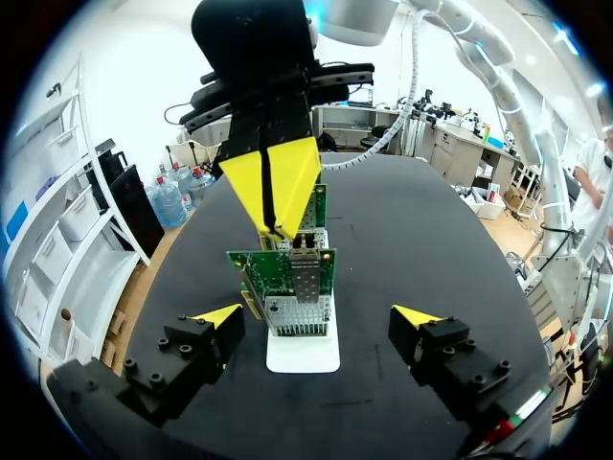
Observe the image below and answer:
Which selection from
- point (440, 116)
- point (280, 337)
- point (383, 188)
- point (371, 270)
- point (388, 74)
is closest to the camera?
point (280, 337)

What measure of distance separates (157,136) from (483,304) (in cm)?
272.5

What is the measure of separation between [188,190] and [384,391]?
1728 mm

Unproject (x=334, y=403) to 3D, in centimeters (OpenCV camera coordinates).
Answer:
(1.9, 17.4, 15.2)

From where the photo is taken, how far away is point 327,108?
2364mm

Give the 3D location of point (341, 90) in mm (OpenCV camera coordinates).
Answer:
(19, -109, 124)

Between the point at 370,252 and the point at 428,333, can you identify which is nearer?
the point at 428,333

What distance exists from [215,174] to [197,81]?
5.821 ft

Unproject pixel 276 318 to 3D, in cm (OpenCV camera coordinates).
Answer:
(-3.3, 7.1, 15.7)

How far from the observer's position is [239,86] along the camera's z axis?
0.105 m

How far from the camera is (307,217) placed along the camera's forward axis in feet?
0.612

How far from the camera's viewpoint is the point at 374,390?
161mm

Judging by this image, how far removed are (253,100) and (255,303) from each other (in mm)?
149

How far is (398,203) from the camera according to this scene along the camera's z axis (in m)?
0.421

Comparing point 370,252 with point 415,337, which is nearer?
point 415,337

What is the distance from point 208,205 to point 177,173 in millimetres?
1620

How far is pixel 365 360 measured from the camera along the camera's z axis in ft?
0.621

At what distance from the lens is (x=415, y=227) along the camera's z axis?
36.0 cm

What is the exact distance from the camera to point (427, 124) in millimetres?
1733

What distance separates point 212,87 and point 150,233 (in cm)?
175.7

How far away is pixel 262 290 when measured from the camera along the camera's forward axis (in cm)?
13.4

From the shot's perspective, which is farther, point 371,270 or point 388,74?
point 388,74

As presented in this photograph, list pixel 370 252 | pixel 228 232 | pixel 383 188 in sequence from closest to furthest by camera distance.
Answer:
pixel 370 252 → pixel 228 232 → pixel 383 188
